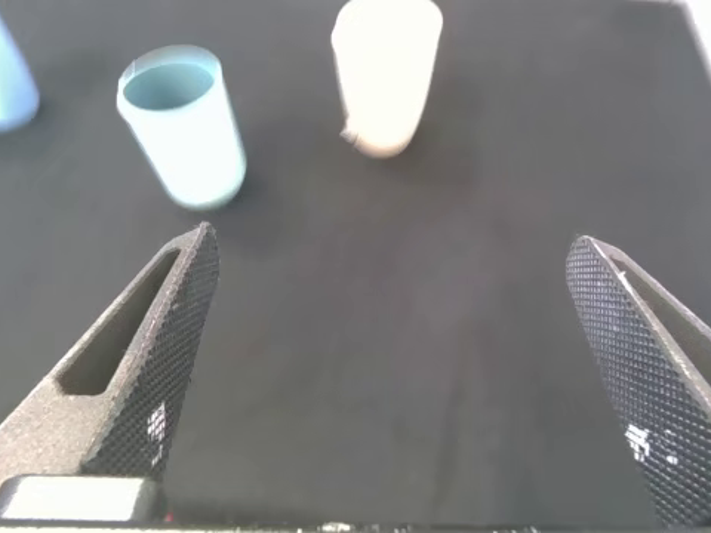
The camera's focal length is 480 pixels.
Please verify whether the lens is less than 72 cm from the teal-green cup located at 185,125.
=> Yes
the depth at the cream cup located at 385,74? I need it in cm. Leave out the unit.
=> 35.5
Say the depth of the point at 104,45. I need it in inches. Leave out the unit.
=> 21.3
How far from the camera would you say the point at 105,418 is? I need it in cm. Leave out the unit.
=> 7.7
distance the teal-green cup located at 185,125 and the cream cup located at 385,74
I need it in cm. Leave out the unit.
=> 14.7
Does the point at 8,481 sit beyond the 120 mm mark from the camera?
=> No
